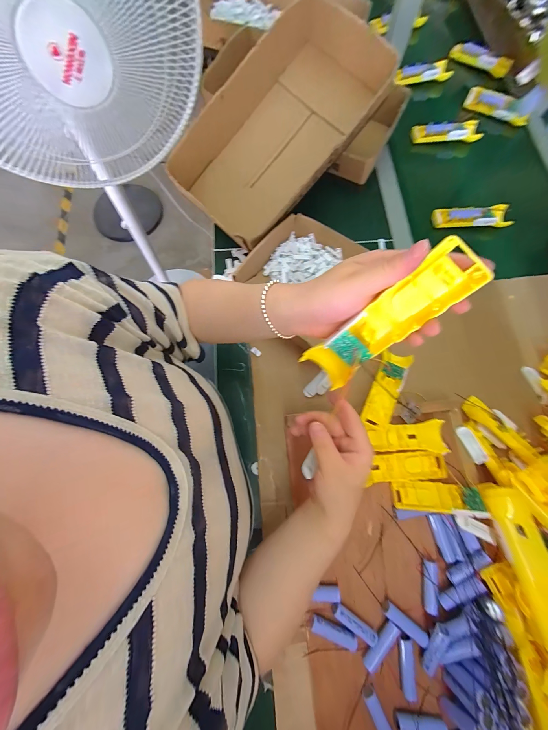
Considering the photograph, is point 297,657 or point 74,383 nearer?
point 74,383

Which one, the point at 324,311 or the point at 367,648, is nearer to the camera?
the point at 324,311

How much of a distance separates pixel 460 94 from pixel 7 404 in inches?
47.02

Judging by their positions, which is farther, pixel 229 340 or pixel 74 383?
pixel 229 340

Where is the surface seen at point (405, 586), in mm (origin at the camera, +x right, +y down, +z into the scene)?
(199, 337, 394)

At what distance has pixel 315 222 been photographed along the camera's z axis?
521 mm

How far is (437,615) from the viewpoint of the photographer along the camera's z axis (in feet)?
1.21

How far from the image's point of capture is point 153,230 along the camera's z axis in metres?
1.34

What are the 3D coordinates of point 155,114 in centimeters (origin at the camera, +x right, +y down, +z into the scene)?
(-21.9, -46.4, 47.9)

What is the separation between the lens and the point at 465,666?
13.53 inches

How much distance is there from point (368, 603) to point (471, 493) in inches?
8.88

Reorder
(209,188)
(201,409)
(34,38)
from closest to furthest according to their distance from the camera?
(201,409) < (34,38) < (209,188)

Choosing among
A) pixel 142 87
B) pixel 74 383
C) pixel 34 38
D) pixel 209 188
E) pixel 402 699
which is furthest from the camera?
pixel 209 188

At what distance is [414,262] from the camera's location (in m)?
0.19

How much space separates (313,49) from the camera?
0.52m

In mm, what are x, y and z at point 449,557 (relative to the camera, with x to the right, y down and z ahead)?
(261, 286, 385)

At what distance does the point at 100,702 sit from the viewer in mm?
136

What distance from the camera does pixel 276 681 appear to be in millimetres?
372

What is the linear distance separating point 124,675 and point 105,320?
0.24 metres

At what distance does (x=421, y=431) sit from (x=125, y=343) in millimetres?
448

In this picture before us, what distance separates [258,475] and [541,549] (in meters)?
0.39

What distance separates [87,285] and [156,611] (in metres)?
0.26

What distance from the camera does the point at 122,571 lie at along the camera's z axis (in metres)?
0.16
